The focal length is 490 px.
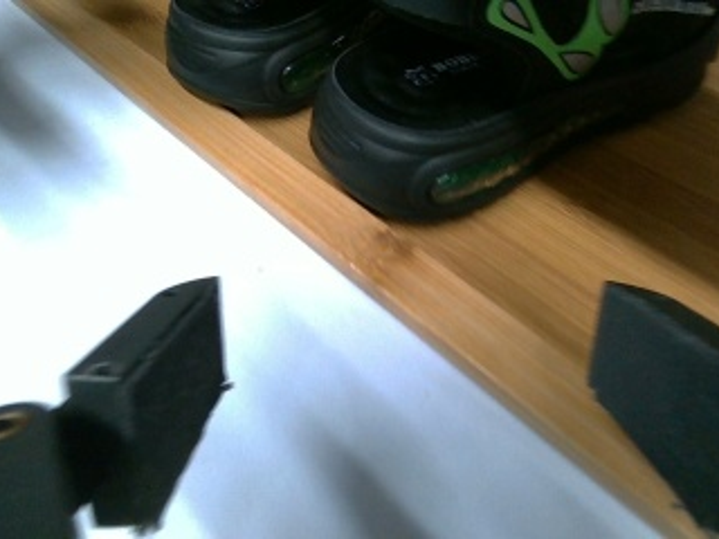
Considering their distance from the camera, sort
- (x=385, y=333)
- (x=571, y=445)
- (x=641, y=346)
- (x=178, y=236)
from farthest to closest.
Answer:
(x=178, y=236) → (x=385, y=333) → (x=571, y=445) → (x=641, y=346)

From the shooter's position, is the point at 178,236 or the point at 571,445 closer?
the point at 571,445

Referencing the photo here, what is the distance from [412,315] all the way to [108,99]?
175mm

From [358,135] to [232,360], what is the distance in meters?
0.079

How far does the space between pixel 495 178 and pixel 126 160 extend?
145 millimetres

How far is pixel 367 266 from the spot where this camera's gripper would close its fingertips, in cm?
4.2

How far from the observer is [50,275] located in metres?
0.169

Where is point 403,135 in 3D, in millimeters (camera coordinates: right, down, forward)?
(13, -40, 145)

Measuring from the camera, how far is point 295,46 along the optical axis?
18.1cm

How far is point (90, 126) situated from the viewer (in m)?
0.210

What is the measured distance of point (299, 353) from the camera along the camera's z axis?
148mm

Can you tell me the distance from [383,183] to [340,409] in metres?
0.069

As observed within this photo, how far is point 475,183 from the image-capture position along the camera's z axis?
0.508 feet

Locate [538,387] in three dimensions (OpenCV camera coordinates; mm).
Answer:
(48, 32, 131)

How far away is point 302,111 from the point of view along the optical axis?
0.202 meters

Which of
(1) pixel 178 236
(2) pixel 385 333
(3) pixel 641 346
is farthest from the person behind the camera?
(1) pixel 178 236

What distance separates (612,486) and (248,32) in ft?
0.600

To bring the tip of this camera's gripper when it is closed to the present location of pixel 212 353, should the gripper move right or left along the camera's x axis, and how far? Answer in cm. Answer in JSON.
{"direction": "left", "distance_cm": 3.5}

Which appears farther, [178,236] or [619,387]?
[178,236]

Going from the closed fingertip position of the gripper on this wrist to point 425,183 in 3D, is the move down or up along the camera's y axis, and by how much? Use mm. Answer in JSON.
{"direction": "up", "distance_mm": 33}

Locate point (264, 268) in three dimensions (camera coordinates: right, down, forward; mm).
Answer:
(-32, 0, 165)

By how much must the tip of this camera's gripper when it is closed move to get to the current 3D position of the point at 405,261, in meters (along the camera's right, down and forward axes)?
(0.006, -0.009, 0.041)

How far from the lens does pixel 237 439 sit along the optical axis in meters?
0.135

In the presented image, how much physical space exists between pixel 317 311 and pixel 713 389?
0.109 metres

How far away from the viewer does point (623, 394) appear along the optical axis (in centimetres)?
8.5

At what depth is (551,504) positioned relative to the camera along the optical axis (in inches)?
4.81
